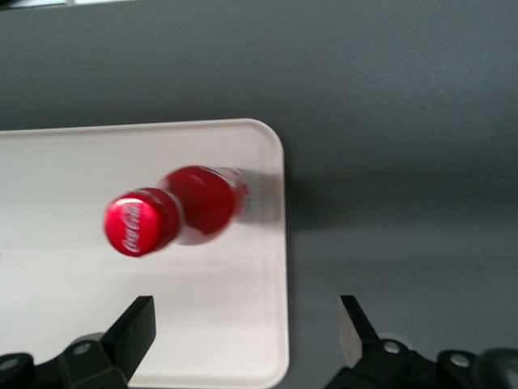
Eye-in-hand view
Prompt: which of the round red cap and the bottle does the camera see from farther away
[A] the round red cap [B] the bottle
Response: [B]

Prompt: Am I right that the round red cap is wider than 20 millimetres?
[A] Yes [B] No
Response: [A]

